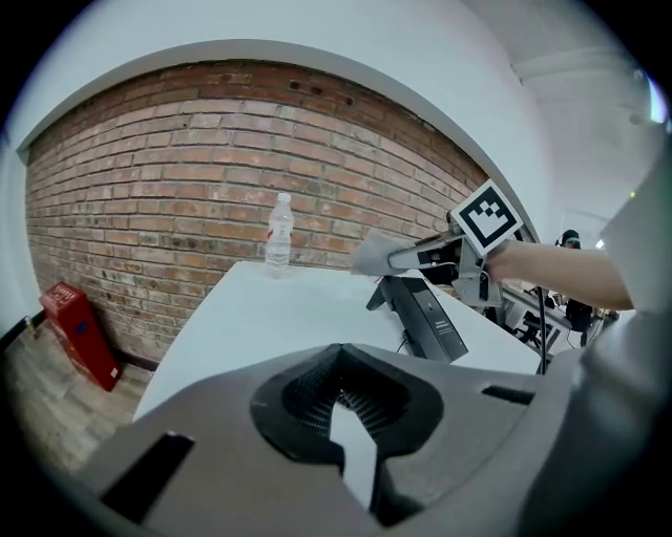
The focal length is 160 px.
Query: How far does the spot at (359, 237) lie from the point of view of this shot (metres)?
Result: It's 0.596 metres away.
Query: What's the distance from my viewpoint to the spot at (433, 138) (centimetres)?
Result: It's 53.1 centimetres away.
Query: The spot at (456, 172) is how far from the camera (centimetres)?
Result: 62.1 centimetres.
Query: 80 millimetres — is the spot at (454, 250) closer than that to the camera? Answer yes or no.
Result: no
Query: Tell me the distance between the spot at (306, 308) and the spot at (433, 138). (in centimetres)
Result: Close to 85.6 centimetres.
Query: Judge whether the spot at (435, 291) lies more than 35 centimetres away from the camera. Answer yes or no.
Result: yes
